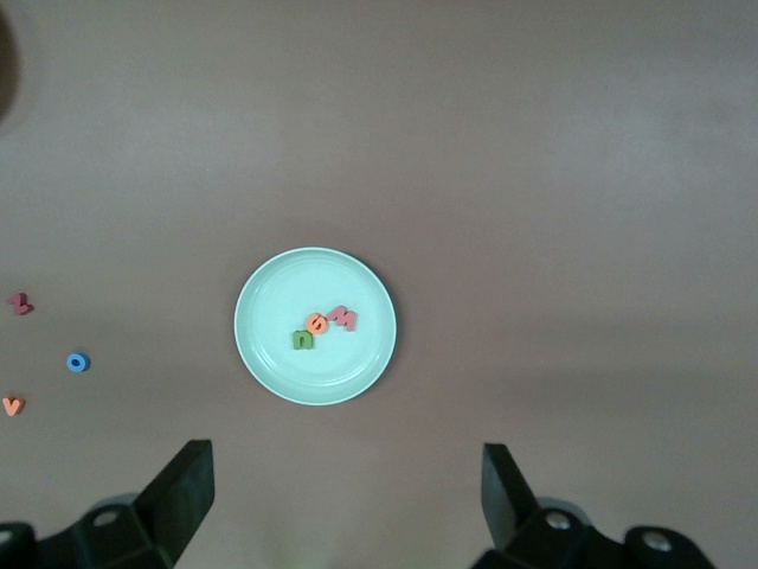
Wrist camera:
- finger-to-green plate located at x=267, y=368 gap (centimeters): 44.7
